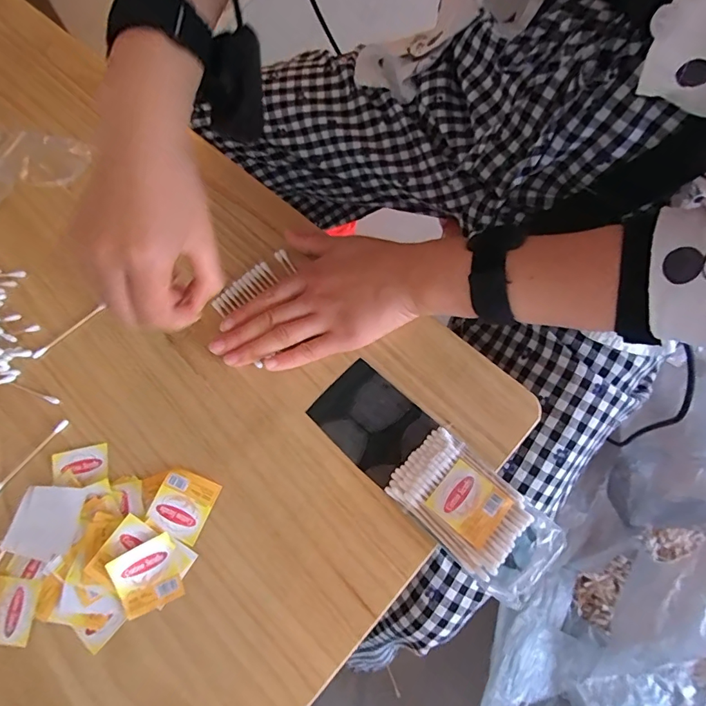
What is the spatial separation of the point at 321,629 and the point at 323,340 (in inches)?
7.55

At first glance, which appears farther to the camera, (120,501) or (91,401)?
(91,401)

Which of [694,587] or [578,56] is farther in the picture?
[694,587]

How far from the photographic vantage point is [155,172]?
0.854ft

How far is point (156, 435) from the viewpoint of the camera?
335mm

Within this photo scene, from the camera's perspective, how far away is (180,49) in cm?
26.5

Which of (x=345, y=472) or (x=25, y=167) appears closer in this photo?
(x=345, y=472)

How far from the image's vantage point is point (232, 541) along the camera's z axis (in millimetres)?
305

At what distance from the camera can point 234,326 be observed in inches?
13.69

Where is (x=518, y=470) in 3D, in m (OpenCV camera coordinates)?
(0.125, 0.089, 0.339)

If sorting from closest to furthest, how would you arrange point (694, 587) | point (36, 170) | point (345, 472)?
point (345, 472), point (36, 170), point (694, 587)

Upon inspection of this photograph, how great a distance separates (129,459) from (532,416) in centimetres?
29.6

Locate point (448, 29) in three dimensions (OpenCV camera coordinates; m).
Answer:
(0.080, -0.271, 0.376)

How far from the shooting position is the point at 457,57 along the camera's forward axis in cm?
37.4

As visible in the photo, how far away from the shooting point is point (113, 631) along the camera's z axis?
11.42 inches

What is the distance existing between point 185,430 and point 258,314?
10.3 cm

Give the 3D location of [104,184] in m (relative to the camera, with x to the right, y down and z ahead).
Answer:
(-0.142, -0.096, 0.256)

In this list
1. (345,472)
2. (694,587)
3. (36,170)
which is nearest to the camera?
(345,472)

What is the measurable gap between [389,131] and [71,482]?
1.319 feet

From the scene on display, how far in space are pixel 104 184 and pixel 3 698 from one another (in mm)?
320

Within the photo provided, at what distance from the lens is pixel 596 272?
0.252 metres

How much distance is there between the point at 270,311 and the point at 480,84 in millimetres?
252

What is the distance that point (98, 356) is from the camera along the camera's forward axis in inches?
14.29
